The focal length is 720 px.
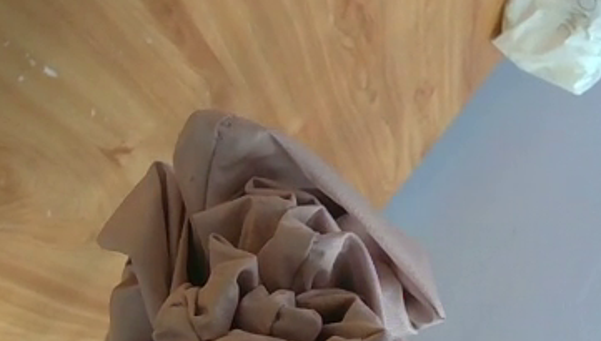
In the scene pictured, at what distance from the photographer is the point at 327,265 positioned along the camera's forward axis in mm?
119

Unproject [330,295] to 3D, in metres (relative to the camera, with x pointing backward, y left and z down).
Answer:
(-0.116, -0.005, 0.020)

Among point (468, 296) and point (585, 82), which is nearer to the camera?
point (585, 82)

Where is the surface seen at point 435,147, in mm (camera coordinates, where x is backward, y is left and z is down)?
(-901, -164, -26)

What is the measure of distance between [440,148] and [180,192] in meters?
0.80

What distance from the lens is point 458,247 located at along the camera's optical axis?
0.85m

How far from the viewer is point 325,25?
17.96 inches

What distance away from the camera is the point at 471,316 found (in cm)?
82.6

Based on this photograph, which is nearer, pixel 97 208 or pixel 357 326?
pixel 357 326

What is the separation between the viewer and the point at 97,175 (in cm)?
34.8

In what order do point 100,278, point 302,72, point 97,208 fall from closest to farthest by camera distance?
point 97,208
point 100,278
point 302,72

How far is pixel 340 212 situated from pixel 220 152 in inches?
1.05

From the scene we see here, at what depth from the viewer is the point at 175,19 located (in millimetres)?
332

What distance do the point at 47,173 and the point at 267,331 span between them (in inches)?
9.23

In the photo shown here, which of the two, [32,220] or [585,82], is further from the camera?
[585,82]

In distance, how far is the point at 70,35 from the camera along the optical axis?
0.927 ft

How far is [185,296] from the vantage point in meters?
0.11

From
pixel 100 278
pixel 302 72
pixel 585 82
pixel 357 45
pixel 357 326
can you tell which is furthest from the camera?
pixel 585 82

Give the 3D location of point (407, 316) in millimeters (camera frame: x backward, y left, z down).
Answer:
(-130, -19, 27)

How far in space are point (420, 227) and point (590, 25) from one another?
29.4cm

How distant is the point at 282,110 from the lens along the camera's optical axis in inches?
18.68

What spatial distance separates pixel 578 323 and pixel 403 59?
0.40 m

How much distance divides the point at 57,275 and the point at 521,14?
543 millimetres
